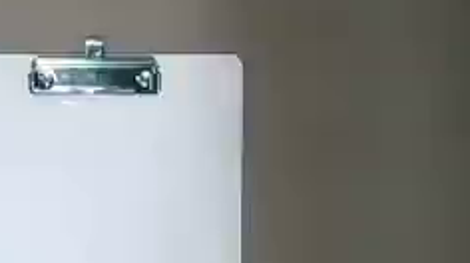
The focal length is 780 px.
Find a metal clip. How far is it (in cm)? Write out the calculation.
Position in the image: (92, 72)
Endpoints: (32, 66), (158, 66)
Span in the image = 158 - 32 = 126 px
Actual span ≈ 9.5 cm
Distance from the camera = focal length * actual span / span in the image = 780 * 9.5 / 126 = 58.8 cm
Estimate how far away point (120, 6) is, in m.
0.58
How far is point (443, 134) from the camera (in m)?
0.58
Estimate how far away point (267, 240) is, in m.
0.59
